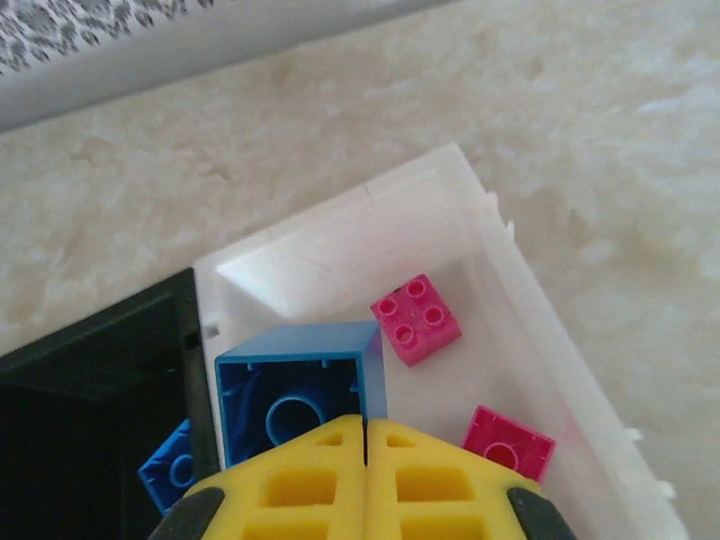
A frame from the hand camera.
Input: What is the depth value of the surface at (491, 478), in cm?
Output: 6.6 cm.
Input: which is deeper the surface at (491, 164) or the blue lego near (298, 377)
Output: The surface at (491, 164).
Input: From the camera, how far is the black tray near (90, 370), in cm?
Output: 21.0 cm.
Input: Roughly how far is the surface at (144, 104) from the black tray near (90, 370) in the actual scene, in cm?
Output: 27.6 cm.
